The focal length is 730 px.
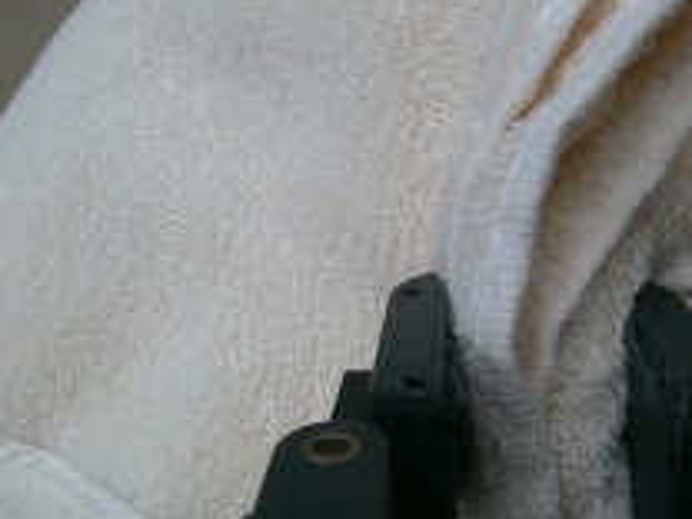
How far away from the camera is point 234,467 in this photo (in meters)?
0.094

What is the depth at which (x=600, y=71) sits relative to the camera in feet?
0.241

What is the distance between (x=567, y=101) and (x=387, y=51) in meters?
0.031

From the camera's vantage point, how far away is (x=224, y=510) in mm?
93

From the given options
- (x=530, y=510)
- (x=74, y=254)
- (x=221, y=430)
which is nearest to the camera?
(x=530, y=510)

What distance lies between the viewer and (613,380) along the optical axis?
0.250ft

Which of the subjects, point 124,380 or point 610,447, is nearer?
point 610,447

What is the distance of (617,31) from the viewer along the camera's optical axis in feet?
0.242

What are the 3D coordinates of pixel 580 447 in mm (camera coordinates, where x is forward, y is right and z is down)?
(75, 25, 20)

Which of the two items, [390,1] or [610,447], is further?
[390,1]

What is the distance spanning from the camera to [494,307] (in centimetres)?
7.5

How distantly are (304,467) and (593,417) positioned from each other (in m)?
0.033

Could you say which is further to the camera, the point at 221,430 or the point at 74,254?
the point at 74,254

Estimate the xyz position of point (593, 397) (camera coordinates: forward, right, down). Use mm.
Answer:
(76, 27, 15)

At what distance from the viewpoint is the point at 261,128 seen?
107 mm

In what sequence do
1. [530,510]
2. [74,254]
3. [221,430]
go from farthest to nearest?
[74,254] → [221,430] → [530,510]

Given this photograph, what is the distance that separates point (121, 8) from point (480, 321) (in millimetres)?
98

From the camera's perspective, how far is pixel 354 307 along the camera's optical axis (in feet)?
0.306

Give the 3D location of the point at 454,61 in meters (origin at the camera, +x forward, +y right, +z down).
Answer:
(0.091, 0.014, -0.025)

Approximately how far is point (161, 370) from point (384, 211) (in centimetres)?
3.8

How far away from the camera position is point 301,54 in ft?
0.346
